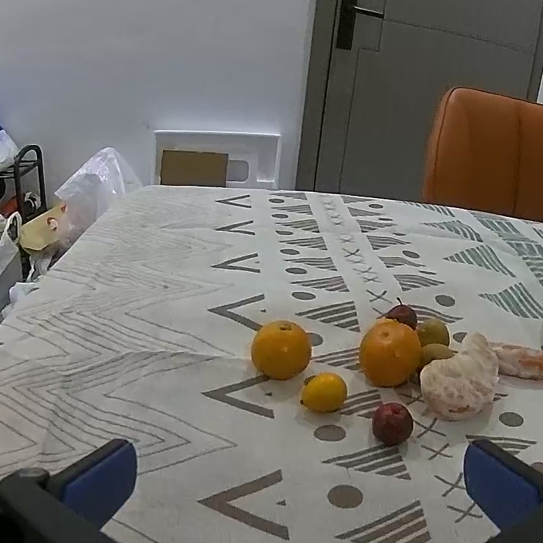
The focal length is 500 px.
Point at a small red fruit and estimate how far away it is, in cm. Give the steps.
Pixel: (391, 423)
Edge pixels: (392, 403), (392, 445)
Size in the image = 445 - 403 = 42 px
True size ~ 2.5 cm
Depth = focal length * true size / size in the image = 500 * 2.5 / 42 = 29.8 cm
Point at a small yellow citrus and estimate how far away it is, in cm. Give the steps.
Pixel: (324, 392)
Edge pixels: (301, 392), (347, 392)
Size in the image = 347 - 301 = 46 px
True size ~ 2.8 cm
Depth = focal length * true size / size in the image = 500 * 2.8 / 46 = 30.4 cm
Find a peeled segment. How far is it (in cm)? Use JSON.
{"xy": [458, 386], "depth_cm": 30.5}
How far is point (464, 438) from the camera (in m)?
0.302
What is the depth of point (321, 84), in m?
1.659
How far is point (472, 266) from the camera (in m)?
0.503
